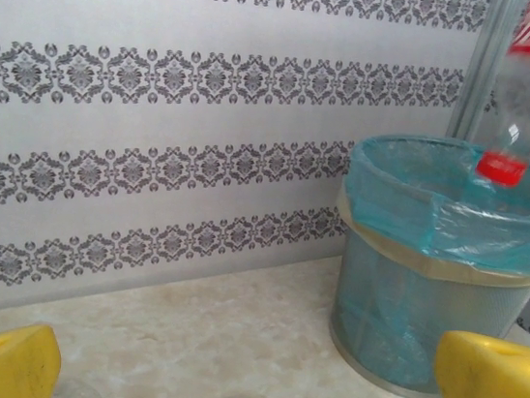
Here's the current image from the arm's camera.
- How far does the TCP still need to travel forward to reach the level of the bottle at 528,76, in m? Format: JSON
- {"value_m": 0.199}
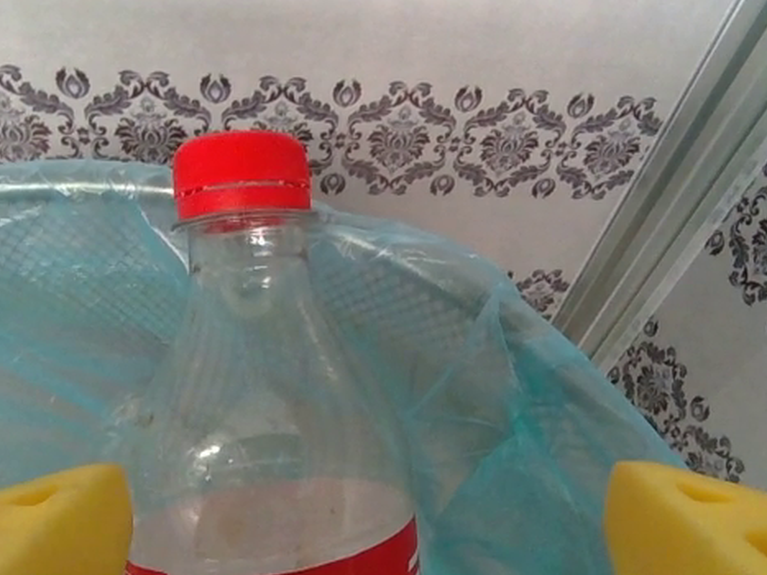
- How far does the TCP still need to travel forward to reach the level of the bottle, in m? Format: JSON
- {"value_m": 0.017}
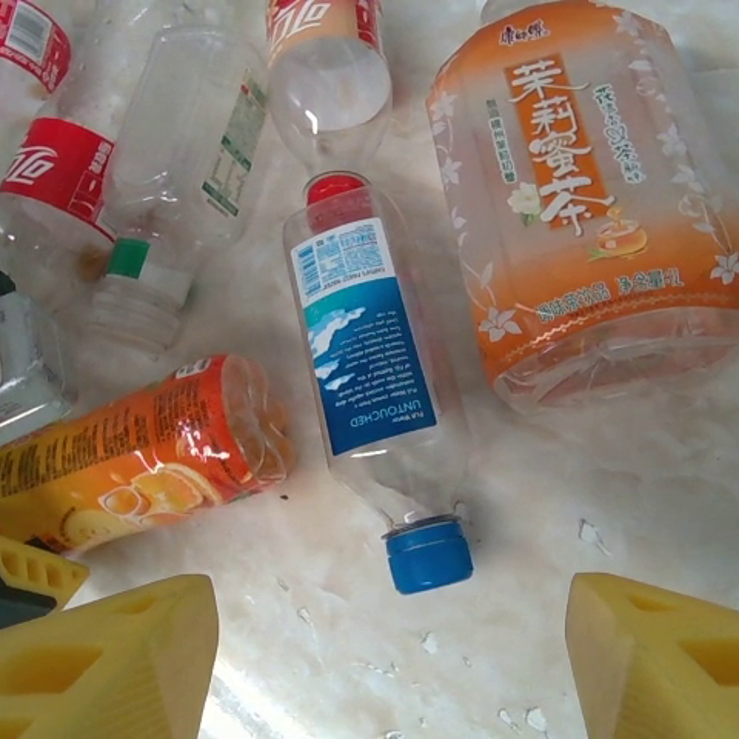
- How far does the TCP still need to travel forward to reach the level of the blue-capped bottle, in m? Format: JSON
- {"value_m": 0.119}
